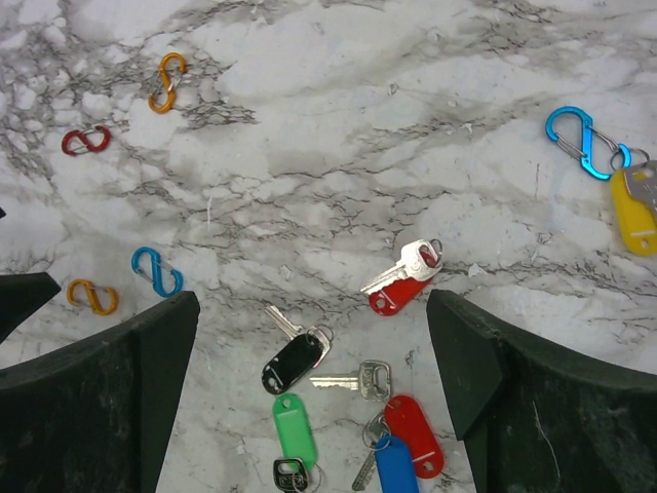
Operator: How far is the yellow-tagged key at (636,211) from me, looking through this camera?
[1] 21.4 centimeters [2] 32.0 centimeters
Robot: [1]
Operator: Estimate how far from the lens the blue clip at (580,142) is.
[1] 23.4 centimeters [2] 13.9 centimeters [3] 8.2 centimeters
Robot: [1]
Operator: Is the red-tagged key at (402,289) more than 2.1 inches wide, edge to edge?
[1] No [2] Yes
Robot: [1]
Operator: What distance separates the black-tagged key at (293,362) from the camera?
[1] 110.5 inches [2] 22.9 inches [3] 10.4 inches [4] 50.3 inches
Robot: [3]
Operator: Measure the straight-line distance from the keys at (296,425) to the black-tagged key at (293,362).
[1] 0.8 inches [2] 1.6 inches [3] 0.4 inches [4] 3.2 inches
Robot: [2]
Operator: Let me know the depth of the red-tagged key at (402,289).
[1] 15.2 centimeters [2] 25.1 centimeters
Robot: [2]
